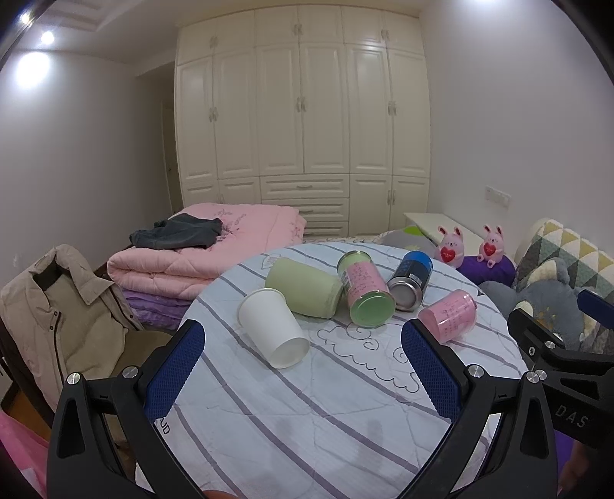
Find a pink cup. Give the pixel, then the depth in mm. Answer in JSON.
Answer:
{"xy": [448, 316], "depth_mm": 253}

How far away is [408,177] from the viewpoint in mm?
1952

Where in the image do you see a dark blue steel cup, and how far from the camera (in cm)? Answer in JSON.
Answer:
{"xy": [410, 281], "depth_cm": 32.9}

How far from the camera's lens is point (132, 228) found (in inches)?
97.81

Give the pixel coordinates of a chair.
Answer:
(24,374)

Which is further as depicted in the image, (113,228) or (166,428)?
(113,228)

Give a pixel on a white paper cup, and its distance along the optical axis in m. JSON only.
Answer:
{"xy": [273, 328], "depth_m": 0.256}

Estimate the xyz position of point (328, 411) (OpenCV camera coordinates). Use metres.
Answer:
(0.027, 0.164, 0.204)

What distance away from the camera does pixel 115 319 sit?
2.075 feet

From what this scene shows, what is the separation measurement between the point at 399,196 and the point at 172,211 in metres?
3.30

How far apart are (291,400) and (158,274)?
0.95m

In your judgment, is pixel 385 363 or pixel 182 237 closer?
pixel 385 363

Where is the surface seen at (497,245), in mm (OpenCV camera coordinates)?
(764, -26, 691)

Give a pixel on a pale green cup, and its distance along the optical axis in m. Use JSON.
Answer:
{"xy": [305, 287], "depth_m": 0.335}

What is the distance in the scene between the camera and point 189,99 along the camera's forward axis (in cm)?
169.4

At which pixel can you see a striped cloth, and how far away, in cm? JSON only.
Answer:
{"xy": [307, 403], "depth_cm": 21.4}

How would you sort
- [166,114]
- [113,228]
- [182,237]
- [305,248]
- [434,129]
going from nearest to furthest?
[305,248] < [182,237] < [434,129] < [113,228] < [166,114]

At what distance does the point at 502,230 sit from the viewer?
68.4cm

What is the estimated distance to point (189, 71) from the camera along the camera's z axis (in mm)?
1566

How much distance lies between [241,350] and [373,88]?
86.08 inches

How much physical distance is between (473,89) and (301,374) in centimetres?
189.7

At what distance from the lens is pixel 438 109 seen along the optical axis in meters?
1.55

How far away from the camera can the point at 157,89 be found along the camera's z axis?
2408 millimetres
